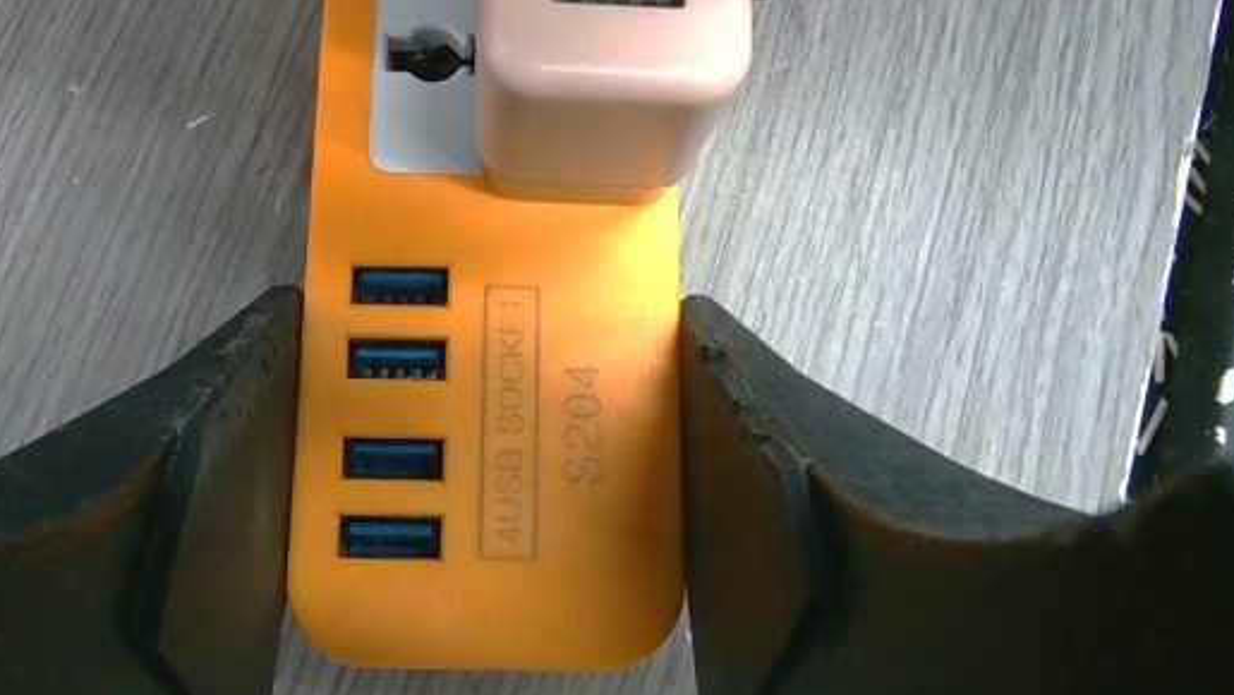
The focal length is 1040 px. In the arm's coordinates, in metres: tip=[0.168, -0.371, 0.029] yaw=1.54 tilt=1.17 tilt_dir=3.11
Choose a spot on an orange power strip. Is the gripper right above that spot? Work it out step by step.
Orange power strip: pixel (485, 485)
Where the gripper would land: (485, 317)
Gap right in the image ≈ 0.000 m
Gap up in the image ≈ -0.023 m
Image right, in the arm's axes = (cos(yaw), sin(yaw)) = (cos(1.54), sin(1.54)) = (0.031, 1.000)
Image up, in the arm's axes = (-sin(yaw), cos(yaw)) = (-1.000, 0.031)
Move = gap right × image right + gap up × image up = 0.000 × (0.031, 1.000) + (-0.023) × (-1.000, 0.031) = (0.023, -0.001) m
New position = tip + move = (0.168, -0.371) + (0.023, -0.001) = (0.191, -0.372) m
Length of the move = √(0.023² + (-0.001)²) = 0.023 m
Lined up (within 0.02 m)? 0.023 ≥ 0.02, so no
